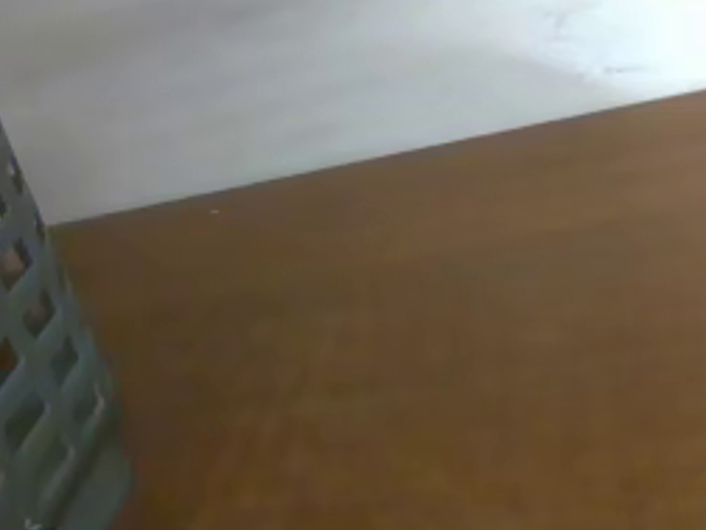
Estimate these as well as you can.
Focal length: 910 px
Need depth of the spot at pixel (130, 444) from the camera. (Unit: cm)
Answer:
roughly 47.5 cm
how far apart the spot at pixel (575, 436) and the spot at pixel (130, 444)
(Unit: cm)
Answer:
roughly 22.9 cm
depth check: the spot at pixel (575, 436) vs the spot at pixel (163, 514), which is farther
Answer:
the spot at pixel (163, 514)
